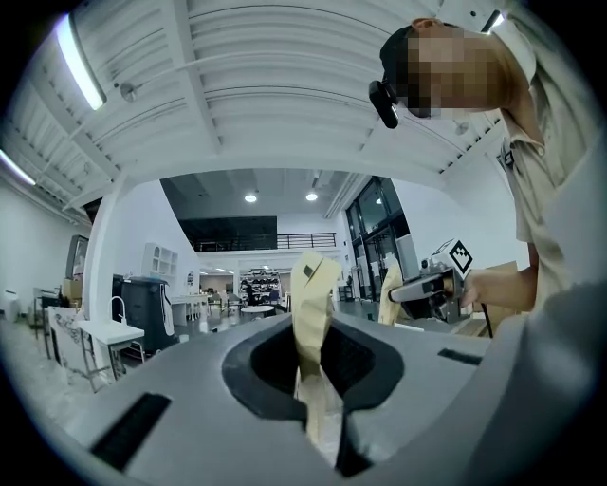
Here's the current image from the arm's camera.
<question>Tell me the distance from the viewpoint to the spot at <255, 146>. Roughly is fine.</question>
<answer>145 centimetres.</answer>
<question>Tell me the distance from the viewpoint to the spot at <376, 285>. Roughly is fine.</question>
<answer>517 centimetres.</answer>
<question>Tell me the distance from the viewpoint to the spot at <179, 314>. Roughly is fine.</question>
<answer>281 centimetres.</answer>
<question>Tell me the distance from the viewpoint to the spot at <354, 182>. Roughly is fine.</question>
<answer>554 centimetres.</answer>
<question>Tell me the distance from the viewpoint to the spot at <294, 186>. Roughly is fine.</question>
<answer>725 centimetres.</answer>
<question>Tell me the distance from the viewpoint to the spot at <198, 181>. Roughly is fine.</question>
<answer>605 centimetres.</answer>
